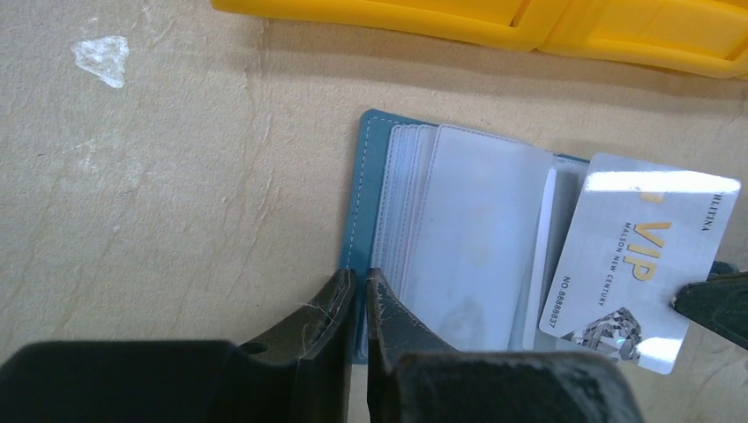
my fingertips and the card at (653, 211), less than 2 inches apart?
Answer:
No.
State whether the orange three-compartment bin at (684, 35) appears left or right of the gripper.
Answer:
Right.
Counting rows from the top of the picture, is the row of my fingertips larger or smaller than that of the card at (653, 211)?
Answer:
Larger.
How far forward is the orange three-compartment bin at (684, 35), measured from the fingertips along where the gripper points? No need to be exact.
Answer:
8 centimeters.
